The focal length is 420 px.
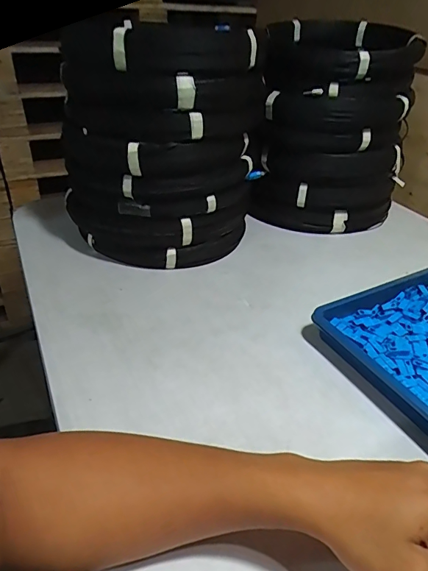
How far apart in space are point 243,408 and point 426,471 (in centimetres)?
18.6

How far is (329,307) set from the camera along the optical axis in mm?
536

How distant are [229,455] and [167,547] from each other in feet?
0.248

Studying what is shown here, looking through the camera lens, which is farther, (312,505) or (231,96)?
(231,96)

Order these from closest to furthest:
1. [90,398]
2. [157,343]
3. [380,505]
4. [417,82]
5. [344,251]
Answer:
[380,505] < [90,398] < [157,343] < [344,251] < [417,82]

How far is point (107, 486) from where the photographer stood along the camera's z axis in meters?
0.292

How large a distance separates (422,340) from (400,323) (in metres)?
0.034

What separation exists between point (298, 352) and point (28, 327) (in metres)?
1.275

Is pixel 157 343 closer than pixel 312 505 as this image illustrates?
No

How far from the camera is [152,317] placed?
21.61 inches

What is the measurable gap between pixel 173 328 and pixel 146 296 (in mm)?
77

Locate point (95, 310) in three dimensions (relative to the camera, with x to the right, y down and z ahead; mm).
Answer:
(-156, 32, 557)

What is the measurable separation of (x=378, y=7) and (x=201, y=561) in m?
1.844

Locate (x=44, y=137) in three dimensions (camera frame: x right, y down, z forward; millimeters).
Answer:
(-479, -417, 1198)

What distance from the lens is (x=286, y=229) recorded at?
76.2cm

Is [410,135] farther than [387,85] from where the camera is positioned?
Yes

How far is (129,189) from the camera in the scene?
0.554 meters

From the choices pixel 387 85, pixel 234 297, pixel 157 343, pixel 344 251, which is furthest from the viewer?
pixel 344 251

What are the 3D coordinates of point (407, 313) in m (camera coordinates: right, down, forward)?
(0.256, 0.037, 0.560)

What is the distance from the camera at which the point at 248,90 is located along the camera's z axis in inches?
21.91

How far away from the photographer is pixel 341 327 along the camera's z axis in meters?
0.534

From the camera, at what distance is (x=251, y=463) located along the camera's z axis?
12.09 inches

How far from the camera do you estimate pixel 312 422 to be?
0.434m
